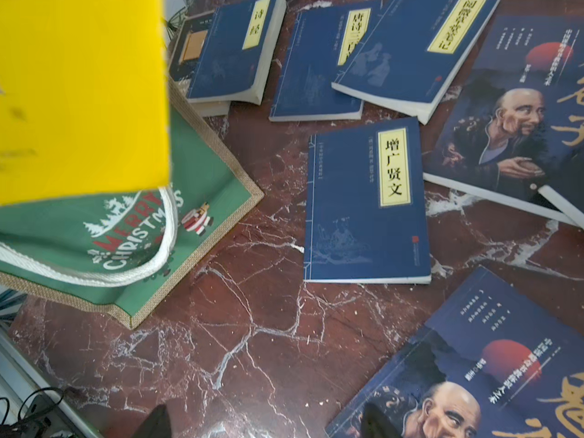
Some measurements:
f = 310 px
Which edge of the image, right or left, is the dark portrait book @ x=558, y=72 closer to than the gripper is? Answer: right
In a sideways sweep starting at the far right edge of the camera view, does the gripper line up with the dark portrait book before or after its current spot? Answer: before
